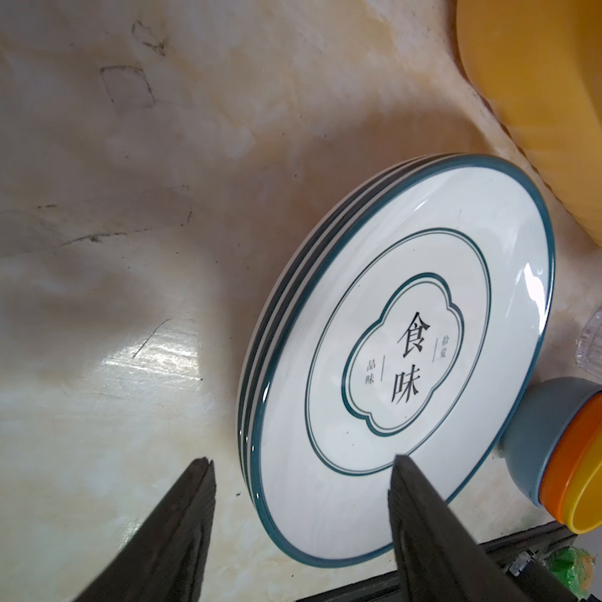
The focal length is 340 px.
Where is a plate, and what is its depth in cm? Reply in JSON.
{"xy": [395, 345], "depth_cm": 17.2}
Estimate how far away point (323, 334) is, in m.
0.143
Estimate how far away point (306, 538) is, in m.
0.153
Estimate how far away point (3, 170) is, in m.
0.093
